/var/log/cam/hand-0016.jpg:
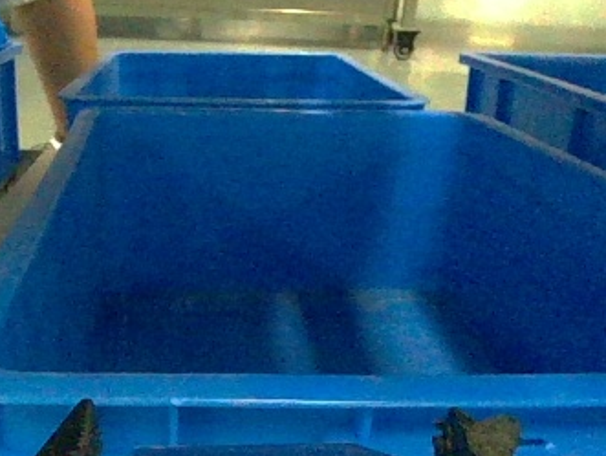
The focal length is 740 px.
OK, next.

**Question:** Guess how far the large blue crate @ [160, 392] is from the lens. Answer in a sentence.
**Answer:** I'd say 7.3 in.

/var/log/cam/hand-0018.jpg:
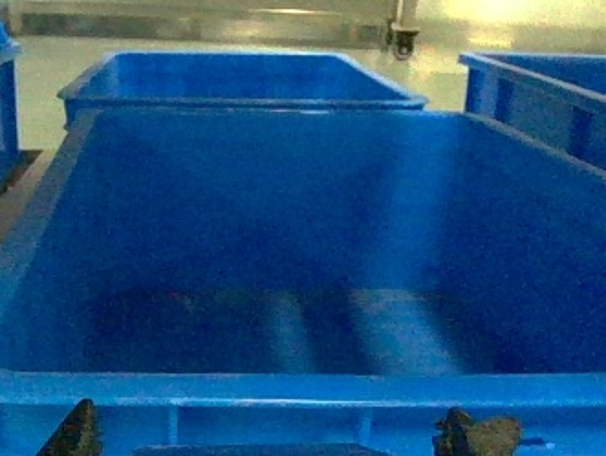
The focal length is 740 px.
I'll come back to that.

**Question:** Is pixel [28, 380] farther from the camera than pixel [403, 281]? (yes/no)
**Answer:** No.

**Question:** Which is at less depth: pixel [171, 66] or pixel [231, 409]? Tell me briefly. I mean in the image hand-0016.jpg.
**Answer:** Pixel [231, 409], it seems.

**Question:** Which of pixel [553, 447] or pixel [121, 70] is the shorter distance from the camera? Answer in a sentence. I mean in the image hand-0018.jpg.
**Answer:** It looks like pixel [553, 447] is nearer.

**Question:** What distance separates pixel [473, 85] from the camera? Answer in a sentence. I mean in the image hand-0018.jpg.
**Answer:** Its depth is about 40.5 in.

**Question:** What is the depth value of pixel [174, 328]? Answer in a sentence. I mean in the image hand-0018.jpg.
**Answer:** The camera is 22.4 in from pixel [174, 328].

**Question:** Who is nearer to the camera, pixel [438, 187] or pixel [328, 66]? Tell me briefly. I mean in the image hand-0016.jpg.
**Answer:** Should be pixel [438, 187].

